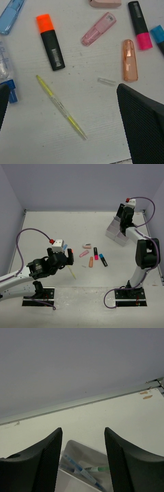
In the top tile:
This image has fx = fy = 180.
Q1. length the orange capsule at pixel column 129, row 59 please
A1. A ruler laid along the orange capsule at pixel column 129, row 59 would read about 85 mm.

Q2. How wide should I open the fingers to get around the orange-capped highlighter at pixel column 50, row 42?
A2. The orange-capped highlighter at pixel column 50, row 42 is roughly 26 mm across.

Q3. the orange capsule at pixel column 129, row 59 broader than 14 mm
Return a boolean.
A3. true

